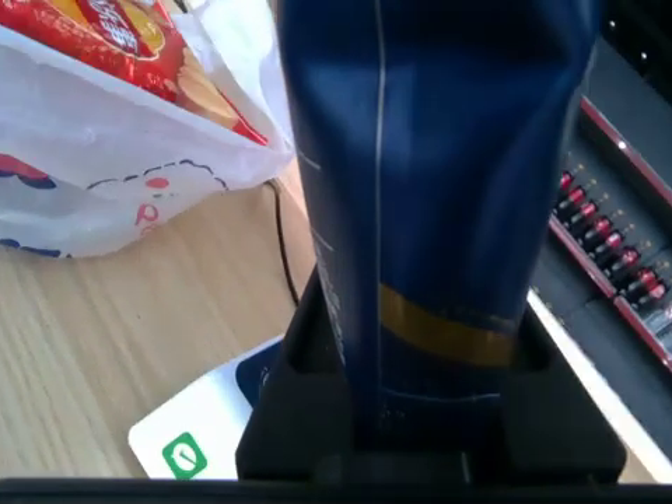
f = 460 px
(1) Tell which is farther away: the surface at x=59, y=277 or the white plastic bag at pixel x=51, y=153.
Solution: The more distant is the surface at x=59, y=277.
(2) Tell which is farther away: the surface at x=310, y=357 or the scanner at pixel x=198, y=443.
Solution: The more distant is the scanner at pixel x=198, y=443.
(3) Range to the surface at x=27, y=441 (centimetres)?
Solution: Its depth is about 19.0 centimetres.
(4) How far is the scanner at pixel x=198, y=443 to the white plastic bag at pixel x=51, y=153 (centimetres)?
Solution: My estimate is 14.3 centimetres.
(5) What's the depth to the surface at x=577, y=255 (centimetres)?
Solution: The surface at x=577, y=255 sits about 167.4 centimetres away.
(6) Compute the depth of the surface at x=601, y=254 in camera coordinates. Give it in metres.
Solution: It's about 1.688 metres away.
